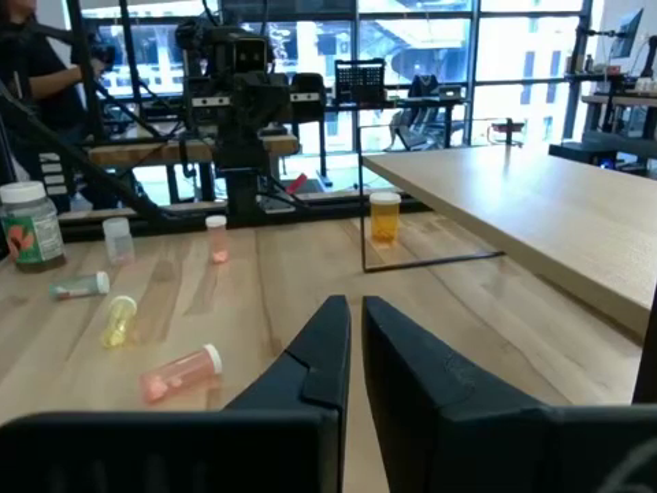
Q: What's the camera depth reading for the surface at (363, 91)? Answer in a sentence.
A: I'd estimate 389.6 centimetres.
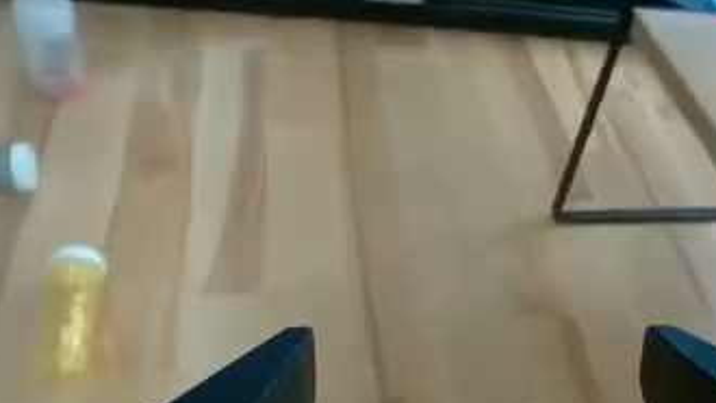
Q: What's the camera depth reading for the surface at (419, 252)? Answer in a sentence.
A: I'd estimate 42.0 centimetres.
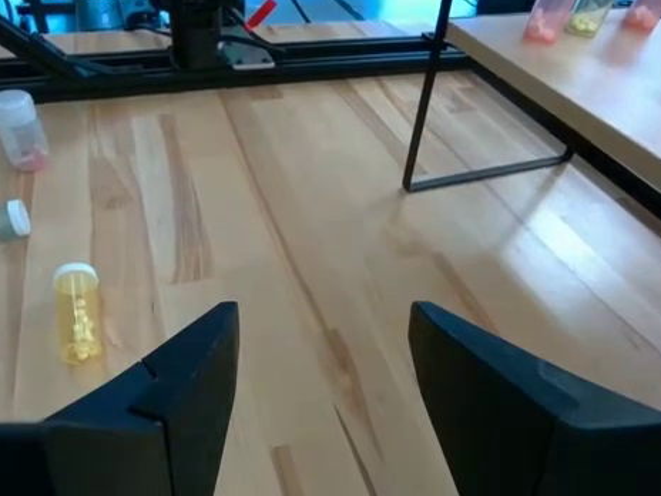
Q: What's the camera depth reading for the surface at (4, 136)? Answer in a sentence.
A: I'd estimate 35.6 centimetres.
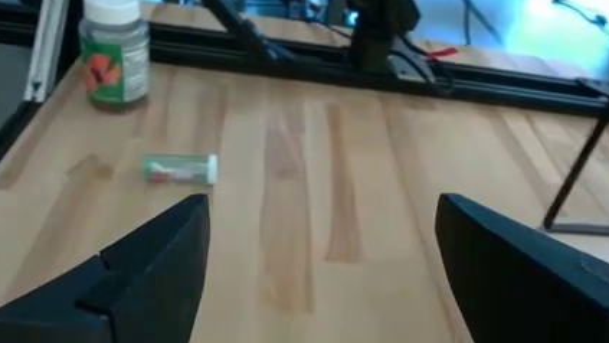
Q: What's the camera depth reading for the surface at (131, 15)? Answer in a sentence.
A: I'd estimate 42.1 centimetres.
